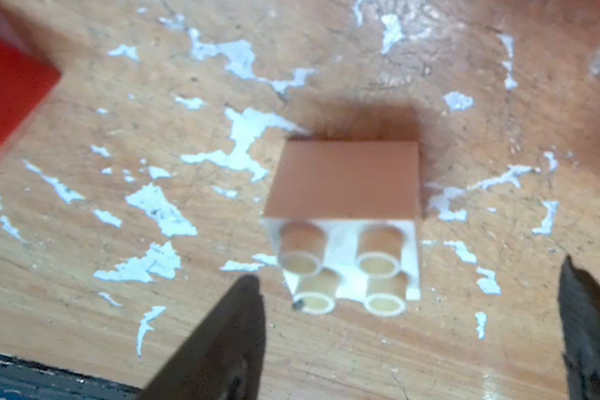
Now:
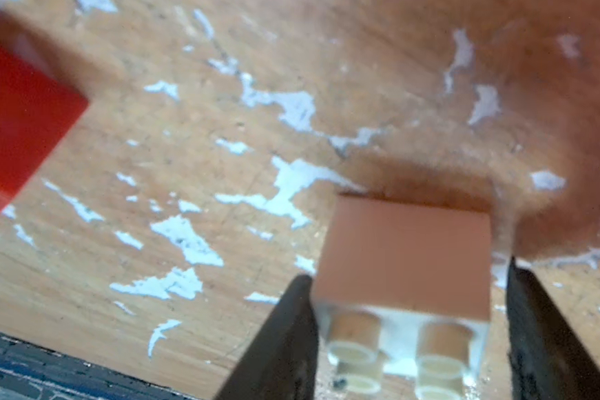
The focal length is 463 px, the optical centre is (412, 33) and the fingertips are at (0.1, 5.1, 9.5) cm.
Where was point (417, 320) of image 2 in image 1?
[354, 227]
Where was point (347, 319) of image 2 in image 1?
[295, 233]
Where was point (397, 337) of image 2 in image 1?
[341, 248]
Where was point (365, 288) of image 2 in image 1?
[309, 207]
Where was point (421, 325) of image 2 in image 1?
[358, 231]
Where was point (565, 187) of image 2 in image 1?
[474, 105]
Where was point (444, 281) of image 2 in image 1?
[374, 190]
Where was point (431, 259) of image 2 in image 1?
[364, 177]
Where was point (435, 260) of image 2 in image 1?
[367, 177]
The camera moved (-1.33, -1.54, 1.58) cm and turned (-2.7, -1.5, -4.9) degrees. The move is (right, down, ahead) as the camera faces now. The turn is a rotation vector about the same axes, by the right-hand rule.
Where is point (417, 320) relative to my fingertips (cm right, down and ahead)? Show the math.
In image 1: (354, 227)
Lens distortion: small
Without the rotation = (354, 227) rotated by (2.7, 1.5, 4.9) degrees = (352, 196)
Shift in y = 196 - 320 = -124 px
Pixels from centre = 196 - 33 = 163 px
Depth = (focal length * move down - pixels from centre * move ahead) / shift = (463 * (-1.54) - 163 * 1.58) / (-124) = (-713.02 - 257.54) / (-124) = -970.56 / (-124) = 7.8 cm
Right of the camera: about 0.1 cm
Down from the camera: about 4.5 cm
From the fingertips = (right, down, depth) - fingertips = (0.1, 4.5, 7.8) - (0.1, 5.1, 9.5) = (0.0, -0.6, -1.7) cm
Between the fingers? maybe
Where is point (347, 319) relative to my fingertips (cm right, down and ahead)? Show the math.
In image 1: (295, 233)
Lens distortion: small
Without the rotation = (295, 233) rotated by (2.7, 1.5, 4.9) degrees = (295, 197)
Shift in y = 197 - 319 = -122 px
Pixels from centre = 197 - 33 = 164 px
Depth = (focal length * move down - pixels from centre * move ahead) / shift = (463 * (-1.54) - 164 * 1.58) / (-122) = (-713.02 - 259.12) / (-122) = -972.14 / (-122) = 8.0 cm
Right of the camera: about -1.1 cm
Down from the camera: about 4.6 cm
From the fingertips = (right, down, depth) - fingertips = (-1.1, 4.6, 8.0) - (0.1, 5.1, 9.5) = (-1.2, -0.5, -1.5) cm
Between the fingers? maybe
